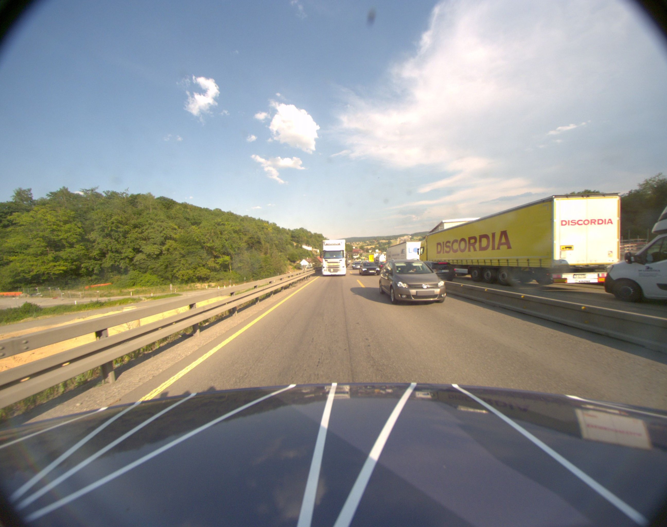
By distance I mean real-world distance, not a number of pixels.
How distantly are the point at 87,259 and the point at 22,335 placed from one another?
5531 cm

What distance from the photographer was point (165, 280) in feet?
258

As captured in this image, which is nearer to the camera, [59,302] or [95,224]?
[59,302]

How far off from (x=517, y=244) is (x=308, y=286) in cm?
1191

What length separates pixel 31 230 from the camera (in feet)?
210

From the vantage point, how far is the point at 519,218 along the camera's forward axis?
36.7ft

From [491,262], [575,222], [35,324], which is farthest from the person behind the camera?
[35,324]

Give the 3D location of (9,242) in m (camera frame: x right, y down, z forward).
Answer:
(-99.74, -7.26, 71.72)

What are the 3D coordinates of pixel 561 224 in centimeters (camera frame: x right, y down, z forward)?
(915, -170, 945)

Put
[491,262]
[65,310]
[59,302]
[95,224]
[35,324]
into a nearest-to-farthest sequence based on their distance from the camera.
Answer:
[491,262]
[35,324]
[65,310]
[59,302]
[95,224]

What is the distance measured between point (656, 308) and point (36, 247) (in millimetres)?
104936

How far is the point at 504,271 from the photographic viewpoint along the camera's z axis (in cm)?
1238

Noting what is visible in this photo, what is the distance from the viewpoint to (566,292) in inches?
417

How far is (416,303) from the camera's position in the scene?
8.95 metres

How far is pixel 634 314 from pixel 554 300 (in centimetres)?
234

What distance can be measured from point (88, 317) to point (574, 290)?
5738cm

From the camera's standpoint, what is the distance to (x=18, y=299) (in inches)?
2351

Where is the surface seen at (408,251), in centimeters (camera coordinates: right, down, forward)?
(944, -188, 3014)

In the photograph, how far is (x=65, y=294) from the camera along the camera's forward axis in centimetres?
6409

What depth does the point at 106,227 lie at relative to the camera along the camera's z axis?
73.2 m

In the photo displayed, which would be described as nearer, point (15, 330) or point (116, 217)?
point (15, 330)

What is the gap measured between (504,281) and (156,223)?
97476 millimetres

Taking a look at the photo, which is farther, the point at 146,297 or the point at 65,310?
the point at 146,297
